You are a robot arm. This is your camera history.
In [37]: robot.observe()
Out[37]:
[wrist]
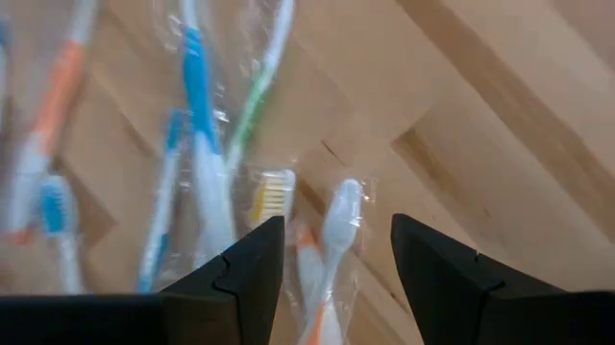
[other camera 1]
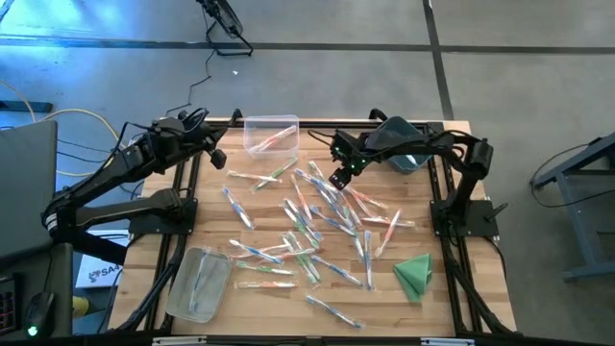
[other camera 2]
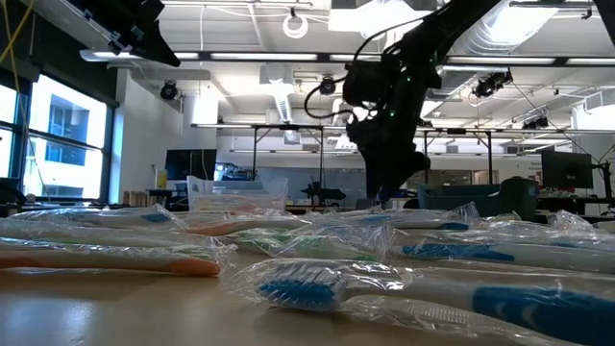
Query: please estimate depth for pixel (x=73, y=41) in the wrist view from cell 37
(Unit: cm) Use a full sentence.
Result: Looking through the camera, pixel (x=73, y=41) in the wrist view from cell 37 is about 15.5 cm away.
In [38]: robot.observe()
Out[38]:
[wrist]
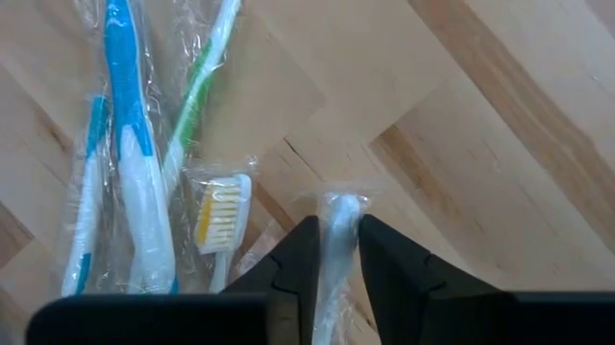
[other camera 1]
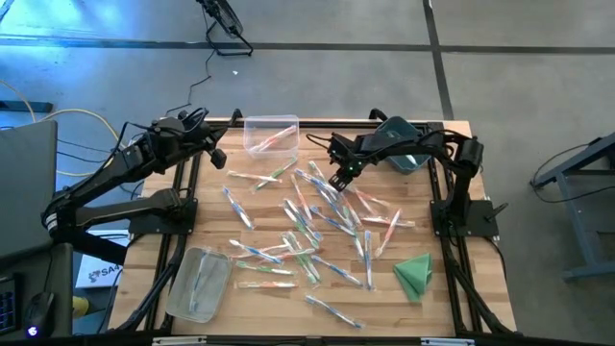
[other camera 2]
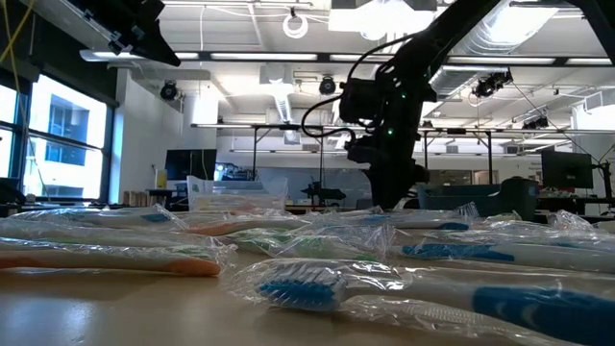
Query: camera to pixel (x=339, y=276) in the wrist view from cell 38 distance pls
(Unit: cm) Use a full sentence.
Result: Pixel (x=339, y=276) in the wrist view from cell 38 is at a depth of 11.1 cm.
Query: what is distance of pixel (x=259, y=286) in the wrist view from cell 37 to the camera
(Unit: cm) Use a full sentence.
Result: The distance between the camera and pixel (x=259, y=286) in the wrist view from cell 37 comes out to 7.3 cm.
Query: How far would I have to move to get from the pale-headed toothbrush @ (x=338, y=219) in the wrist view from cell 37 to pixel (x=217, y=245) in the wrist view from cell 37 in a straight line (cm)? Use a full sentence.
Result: The segment joining the pale-headed toothbrush @ (x=338, y=219) in the wrist view from cell 37 and pixel (x=217, y=245) in the wrist view from cell 37 has a length of 5.4 cm.
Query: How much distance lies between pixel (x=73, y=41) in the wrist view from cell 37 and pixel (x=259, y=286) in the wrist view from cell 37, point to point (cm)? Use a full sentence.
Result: Taking depth into account, pixel (x=73, y=41) in the wrist view from cell 37 and pixel (x=259, y=286) in the wrist view from cell 37 are 16.5 cm apart.
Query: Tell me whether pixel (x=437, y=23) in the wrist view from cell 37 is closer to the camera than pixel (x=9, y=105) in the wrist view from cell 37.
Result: yes
